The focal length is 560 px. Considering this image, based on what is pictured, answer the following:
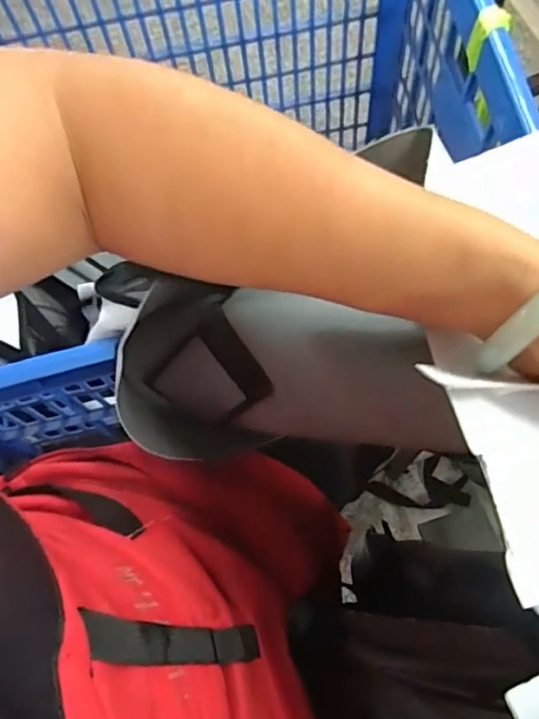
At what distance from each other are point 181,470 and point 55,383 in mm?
285

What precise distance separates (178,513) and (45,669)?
19.2 cm

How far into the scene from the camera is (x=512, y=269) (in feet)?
0.719

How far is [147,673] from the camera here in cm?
29.4

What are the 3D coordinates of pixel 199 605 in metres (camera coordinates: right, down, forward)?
(-0.048, 0.177, 0.366)

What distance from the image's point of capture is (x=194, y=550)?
413 millimetres

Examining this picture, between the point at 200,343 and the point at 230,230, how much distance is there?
0.141 meters

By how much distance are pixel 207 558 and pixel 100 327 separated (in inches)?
12.84

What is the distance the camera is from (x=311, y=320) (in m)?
0.336

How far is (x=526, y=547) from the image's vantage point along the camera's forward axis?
0.197 m

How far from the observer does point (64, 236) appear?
0.960ft

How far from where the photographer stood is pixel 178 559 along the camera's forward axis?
398 mm

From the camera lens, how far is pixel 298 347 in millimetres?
343

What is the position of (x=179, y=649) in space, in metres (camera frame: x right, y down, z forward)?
(-0.056, 0.185, 0.321)

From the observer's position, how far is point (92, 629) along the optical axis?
282 mm

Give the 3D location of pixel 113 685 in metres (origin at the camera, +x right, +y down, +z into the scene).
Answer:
(-0.083, 0.177, 0.273)
